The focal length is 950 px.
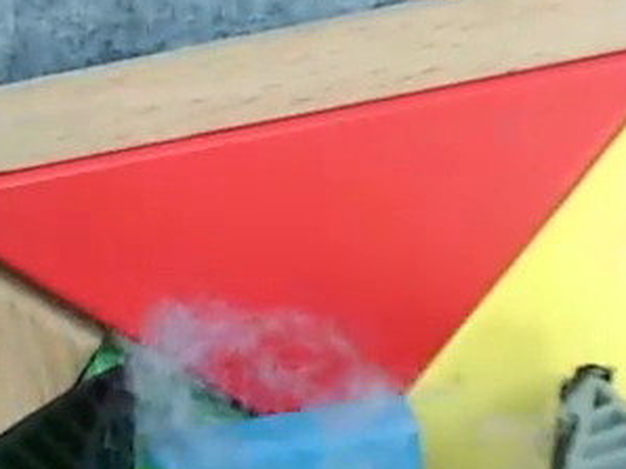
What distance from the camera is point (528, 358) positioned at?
0.422 ft

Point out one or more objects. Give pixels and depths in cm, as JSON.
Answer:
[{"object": "red triangle", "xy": [360, 213], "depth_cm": 12.0}, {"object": "yellow triangle", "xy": [570, 331], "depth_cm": 12.8}]

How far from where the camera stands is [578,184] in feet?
0.40

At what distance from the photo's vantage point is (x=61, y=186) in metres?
0.11

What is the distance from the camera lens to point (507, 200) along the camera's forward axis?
122 millimetres

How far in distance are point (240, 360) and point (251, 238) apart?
0.02 m

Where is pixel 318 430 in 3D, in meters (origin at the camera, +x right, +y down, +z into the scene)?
(0.001, 0.025, 0.121)

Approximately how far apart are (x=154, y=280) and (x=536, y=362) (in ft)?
0.17

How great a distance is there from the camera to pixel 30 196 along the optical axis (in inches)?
4.50

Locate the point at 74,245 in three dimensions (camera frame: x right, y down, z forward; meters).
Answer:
(-0.030, 0.001, 0.117)

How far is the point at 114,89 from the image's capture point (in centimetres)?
11.2

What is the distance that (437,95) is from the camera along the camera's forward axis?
4.60 inches

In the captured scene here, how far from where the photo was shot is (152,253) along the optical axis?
0.388 ft
